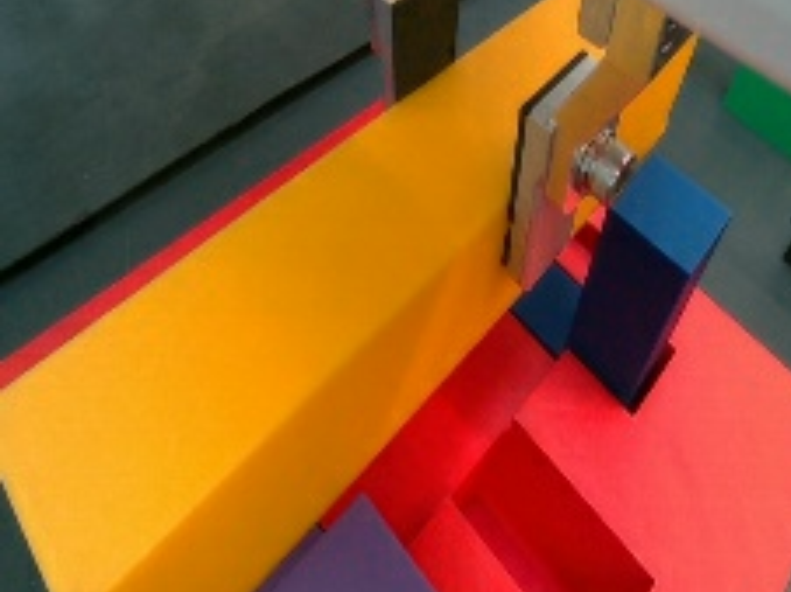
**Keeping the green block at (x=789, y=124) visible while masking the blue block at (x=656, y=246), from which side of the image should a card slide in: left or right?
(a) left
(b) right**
a

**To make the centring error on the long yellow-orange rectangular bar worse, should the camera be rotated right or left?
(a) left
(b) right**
b

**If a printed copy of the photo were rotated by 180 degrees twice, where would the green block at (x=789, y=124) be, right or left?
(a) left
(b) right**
b

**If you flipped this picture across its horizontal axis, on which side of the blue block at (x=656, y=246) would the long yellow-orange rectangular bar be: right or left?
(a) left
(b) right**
a

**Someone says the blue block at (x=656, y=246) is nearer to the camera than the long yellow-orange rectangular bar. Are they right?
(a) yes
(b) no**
b

